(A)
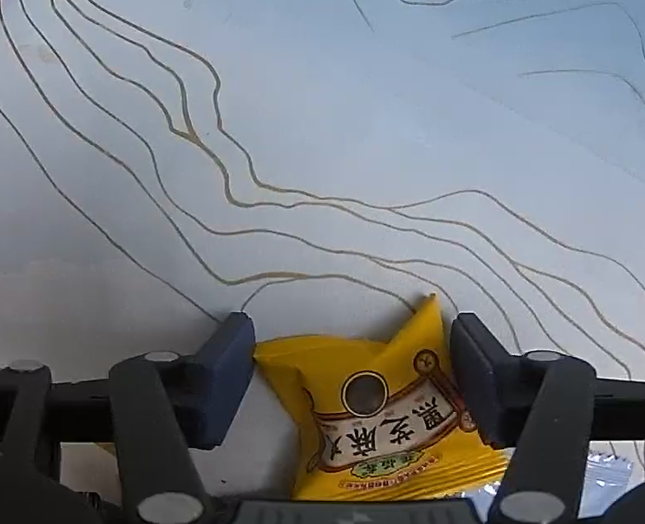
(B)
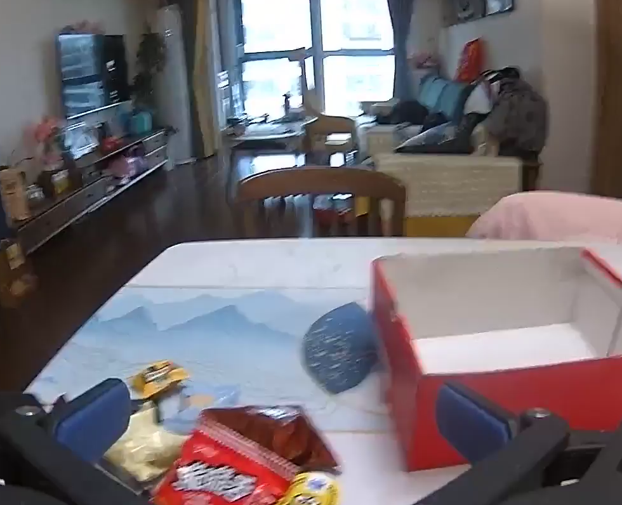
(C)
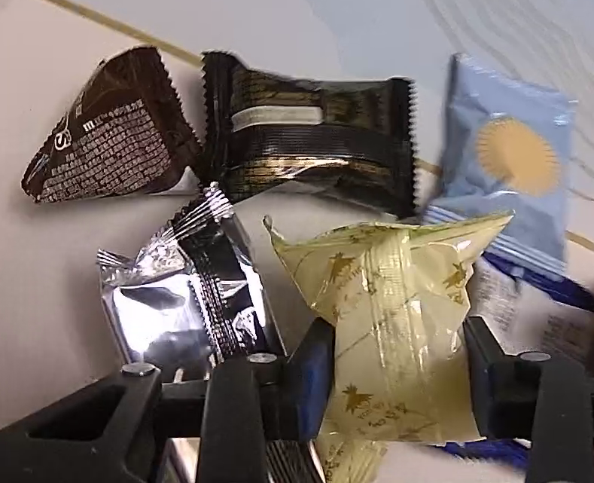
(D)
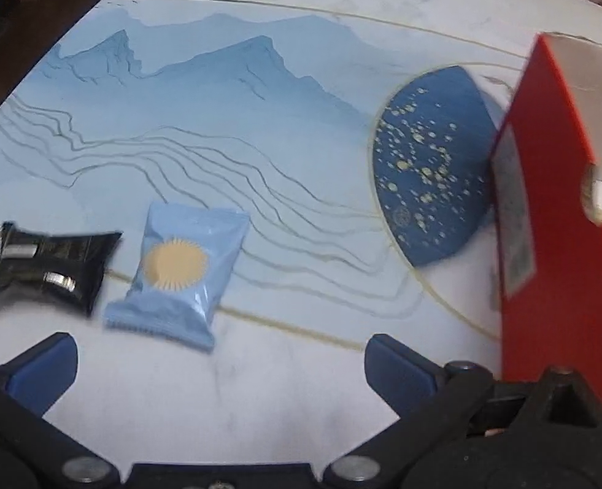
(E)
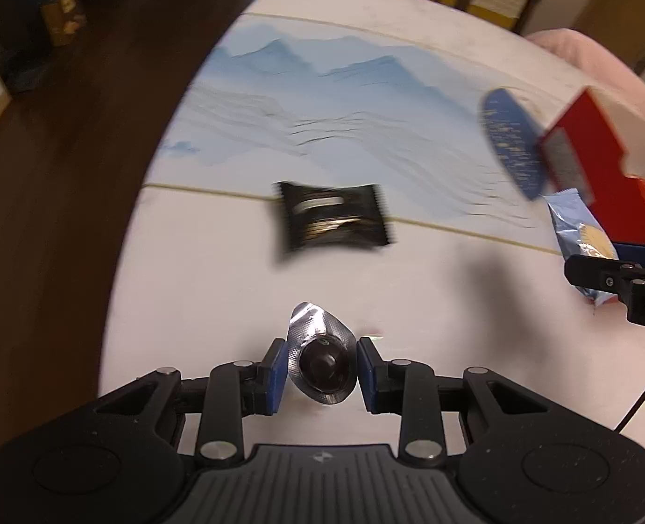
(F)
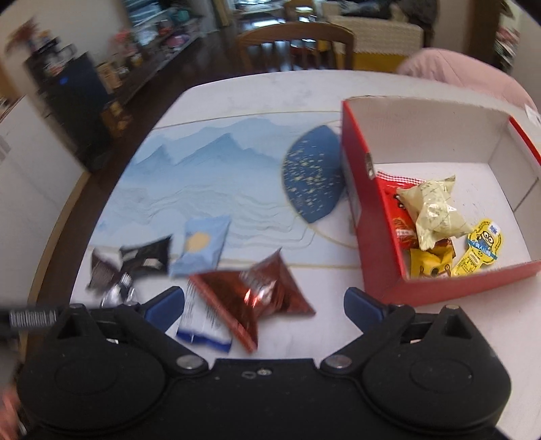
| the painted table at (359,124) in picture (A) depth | 180mm |
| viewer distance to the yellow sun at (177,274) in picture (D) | 231mm |
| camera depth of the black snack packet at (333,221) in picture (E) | 231mm |
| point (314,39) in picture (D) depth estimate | 362mm |
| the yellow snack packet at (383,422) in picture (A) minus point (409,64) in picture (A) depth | -38mm |
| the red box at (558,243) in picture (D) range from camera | 190mm |
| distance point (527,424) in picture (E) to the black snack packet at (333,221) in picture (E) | 185mm |
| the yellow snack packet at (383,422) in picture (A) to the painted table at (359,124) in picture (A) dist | 87mm |
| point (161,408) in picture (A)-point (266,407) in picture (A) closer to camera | point (161,408) in picture (A) |
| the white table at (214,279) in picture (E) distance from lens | 233mm |
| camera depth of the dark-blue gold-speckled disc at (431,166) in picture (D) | 298mm |
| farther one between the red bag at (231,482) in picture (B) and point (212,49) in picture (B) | point (212,49) in picture (B) |
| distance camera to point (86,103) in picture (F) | 1535mm |
